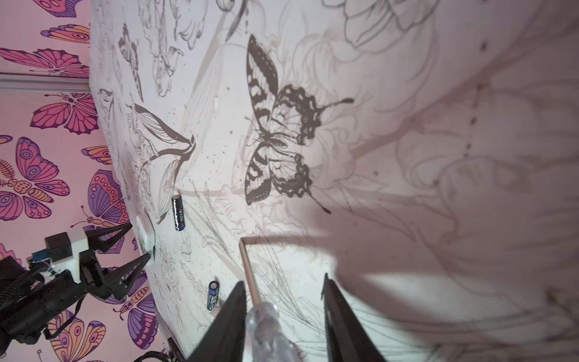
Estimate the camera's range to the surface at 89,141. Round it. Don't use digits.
twenty-six inches
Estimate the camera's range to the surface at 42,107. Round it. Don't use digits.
twenty-three inches
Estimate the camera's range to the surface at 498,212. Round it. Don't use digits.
two inches
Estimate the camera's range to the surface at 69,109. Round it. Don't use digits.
twenty-five inches
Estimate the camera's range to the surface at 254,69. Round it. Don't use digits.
four inches
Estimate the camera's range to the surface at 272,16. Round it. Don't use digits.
four inches
